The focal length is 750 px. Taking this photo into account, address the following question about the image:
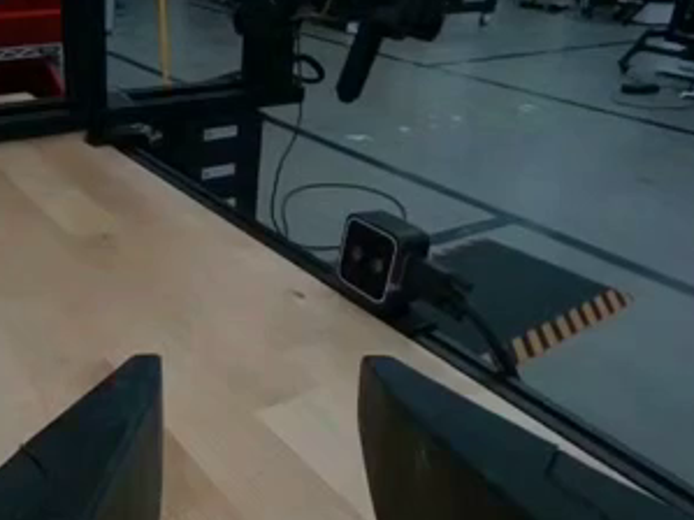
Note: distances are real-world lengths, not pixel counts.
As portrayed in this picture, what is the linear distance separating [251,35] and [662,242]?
2.40 metres

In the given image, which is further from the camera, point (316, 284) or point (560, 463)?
point (316, 284)

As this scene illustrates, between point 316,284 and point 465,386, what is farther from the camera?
point 316,284

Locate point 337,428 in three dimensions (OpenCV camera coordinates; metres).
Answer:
(-0.006, 0.082, 0.374)

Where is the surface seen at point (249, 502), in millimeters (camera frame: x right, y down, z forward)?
(-42, 103, 318)

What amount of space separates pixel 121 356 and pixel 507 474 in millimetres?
354

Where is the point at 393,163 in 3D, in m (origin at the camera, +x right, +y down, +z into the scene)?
(0.185, -0.427, 3.440)

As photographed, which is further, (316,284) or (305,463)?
(316,284)

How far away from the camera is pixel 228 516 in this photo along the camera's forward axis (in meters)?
0.31

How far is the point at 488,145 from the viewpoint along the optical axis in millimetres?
3843

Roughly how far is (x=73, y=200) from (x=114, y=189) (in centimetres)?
4.2

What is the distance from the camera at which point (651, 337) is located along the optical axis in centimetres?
233.7

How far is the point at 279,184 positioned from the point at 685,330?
4.877ft

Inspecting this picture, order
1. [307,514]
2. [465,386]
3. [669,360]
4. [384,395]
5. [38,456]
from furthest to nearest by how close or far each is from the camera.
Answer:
[669,360]
[465,386]
[307,514]
[384,395]
[38,456]

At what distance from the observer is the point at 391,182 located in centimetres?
321.5

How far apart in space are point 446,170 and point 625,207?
707 mm

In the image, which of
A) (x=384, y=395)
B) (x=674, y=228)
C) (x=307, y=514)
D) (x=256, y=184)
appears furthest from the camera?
(x=674, y=228)

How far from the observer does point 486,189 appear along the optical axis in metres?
3.25

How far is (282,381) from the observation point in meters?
0.40

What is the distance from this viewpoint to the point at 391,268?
452 millimetres

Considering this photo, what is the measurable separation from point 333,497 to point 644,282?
252.6cm

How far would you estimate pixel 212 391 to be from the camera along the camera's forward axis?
0.39 metres

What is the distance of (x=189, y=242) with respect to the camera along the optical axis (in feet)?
1.78
